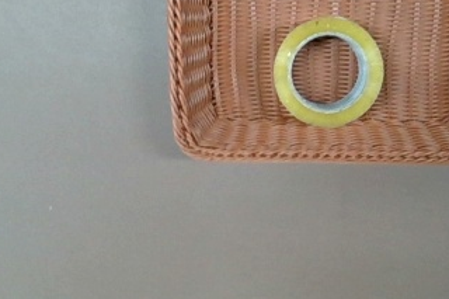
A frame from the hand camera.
Which half of the photo should I crop off to remove the tape, right or left?
Right.

A hand reaching in from which edge of the photo is more likely to knock the tape, right or left?
Right.

